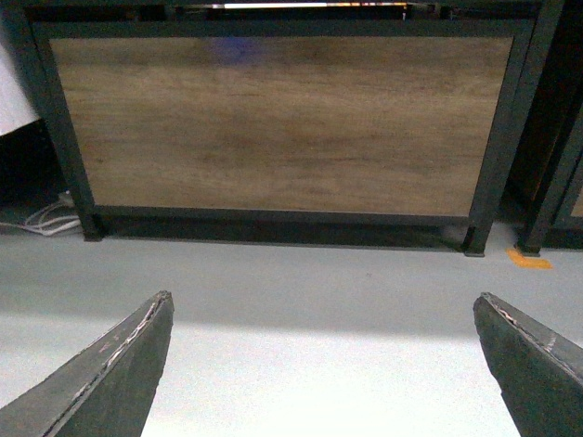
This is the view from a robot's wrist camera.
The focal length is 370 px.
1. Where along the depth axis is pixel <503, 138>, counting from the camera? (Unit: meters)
0.832 m
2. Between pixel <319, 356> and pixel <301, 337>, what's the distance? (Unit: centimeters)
6.0 cm
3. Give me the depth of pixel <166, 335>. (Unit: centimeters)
9.5 cm
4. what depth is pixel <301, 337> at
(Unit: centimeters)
75.7 cm
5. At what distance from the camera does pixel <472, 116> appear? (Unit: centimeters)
81.0 cm
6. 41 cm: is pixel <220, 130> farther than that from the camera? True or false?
True
